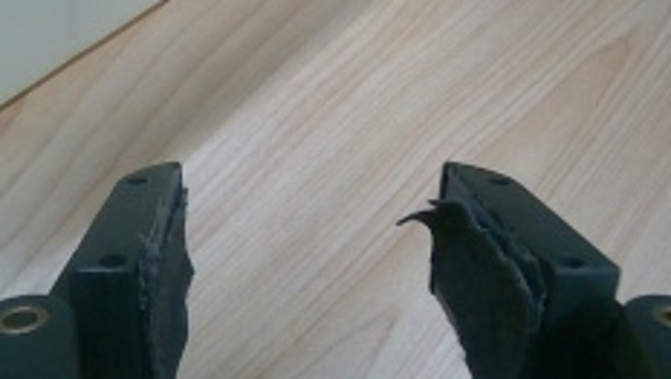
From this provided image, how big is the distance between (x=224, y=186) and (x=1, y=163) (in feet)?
0.195

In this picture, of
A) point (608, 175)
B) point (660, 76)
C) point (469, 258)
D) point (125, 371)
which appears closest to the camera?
point (125, 371)

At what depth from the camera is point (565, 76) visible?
222mm

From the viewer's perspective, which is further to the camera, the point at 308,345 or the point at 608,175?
the point at 608,175

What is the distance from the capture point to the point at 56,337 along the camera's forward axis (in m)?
0.067

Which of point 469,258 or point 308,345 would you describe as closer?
point 469,258

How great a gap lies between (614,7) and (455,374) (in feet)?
0.513

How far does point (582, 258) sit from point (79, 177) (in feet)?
0.422

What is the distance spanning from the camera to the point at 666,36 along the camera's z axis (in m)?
0.244

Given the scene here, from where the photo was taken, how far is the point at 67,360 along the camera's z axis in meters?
0.063

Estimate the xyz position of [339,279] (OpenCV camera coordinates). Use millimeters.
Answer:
(1, 24, 168)

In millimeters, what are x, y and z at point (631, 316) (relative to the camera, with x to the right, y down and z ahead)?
(34, 15, 76)

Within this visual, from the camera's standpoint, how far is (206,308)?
155mm

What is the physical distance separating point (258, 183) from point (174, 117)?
0.031 metres

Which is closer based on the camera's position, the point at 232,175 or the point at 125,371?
the point at 125,371

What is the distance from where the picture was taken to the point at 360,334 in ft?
0.531

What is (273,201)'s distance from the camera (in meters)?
0.174

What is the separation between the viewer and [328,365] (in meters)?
0.156

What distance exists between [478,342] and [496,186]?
0.082 ft

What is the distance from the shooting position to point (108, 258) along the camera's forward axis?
3.05 inches

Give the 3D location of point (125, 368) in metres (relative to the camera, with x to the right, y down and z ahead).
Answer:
(-0.027, 0.023, 0.076)

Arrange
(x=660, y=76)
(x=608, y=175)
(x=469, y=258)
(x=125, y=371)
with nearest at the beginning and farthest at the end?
(x=125, y=371) → (x=469, y=258) → (x=608, y=175) → (x=660, y=76)
